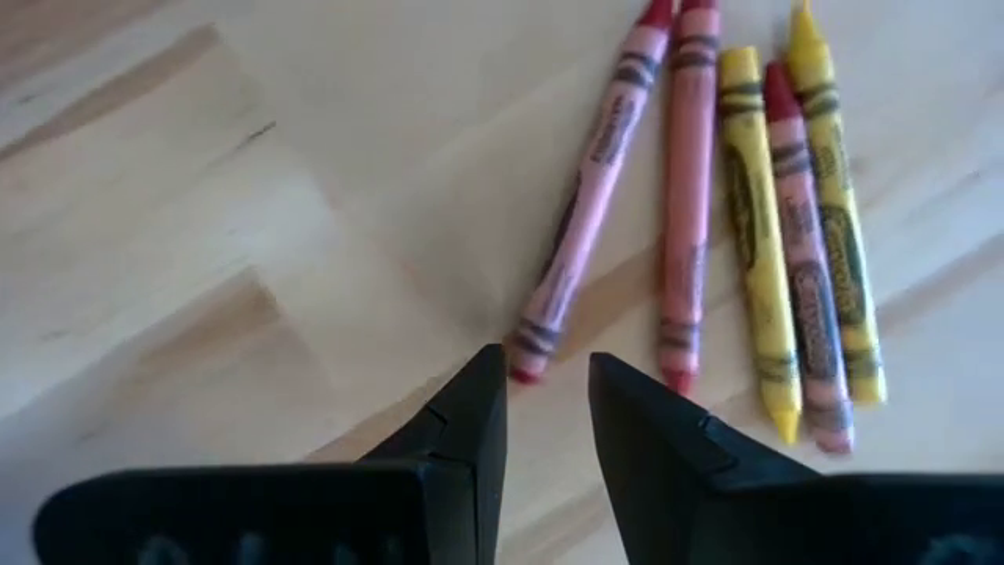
Input: The yellow crayon located at (741, 93) should sit in the middle of the final image. Adding canvas is not allowed, only trimming: which side, right or left?
Output: left
Input: To tow the pink-red crayon located at (827, 413) toward the nearer side edge of the picture, do you pull it right?
Output: yes
Input: Should a planner that only sees the left half of the picture be able to grasp the yellow crayon located at (741, 93)?
Output: no
